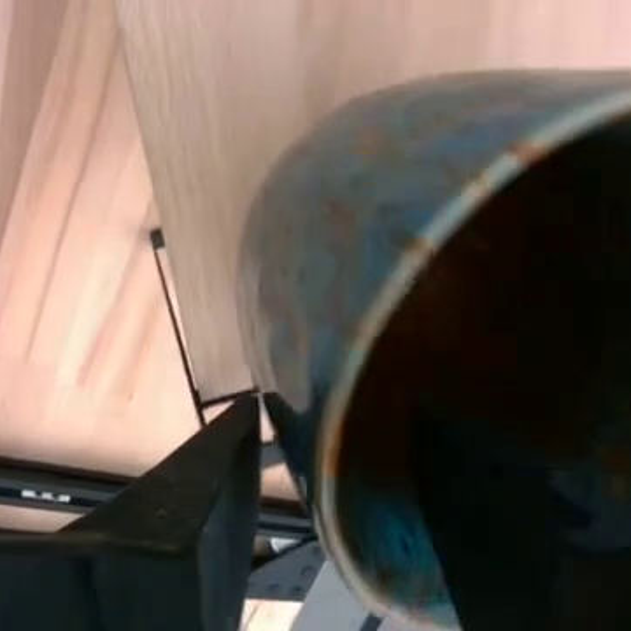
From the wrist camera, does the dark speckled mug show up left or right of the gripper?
right
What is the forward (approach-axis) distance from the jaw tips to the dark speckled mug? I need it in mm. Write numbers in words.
forty millimetres
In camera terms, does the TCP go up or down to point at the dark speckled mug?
up
